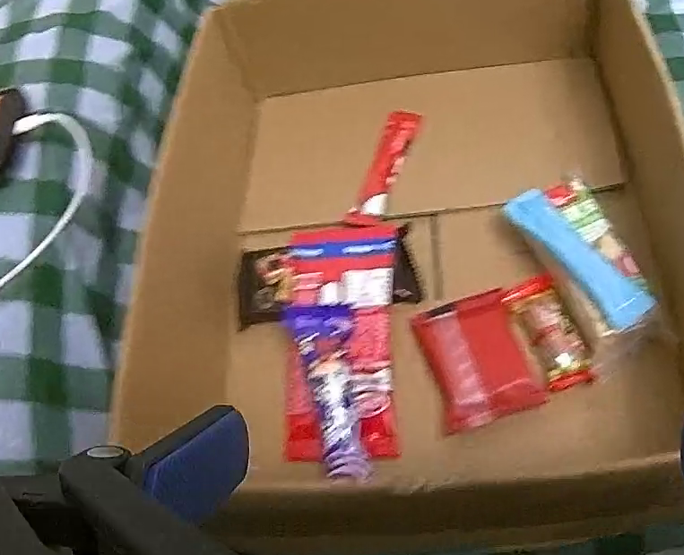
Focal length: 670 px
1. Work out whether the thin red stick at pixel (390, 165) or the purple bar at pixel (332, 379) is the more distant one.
The thin red stick
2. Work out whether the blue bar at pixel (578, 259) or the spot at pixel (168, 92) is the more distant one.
The spot at pixel (168, 92)
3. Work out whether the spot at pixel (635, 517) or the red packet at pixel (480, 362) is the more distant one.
The red packet at pixel (480, 362)
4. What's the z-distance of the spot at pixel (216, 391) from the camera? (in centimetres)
38.5 centimetres
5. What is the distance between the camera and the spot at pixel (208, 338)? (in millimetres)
388 millimetres
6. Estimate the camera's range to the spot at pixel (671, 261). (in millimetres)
324 millimetres
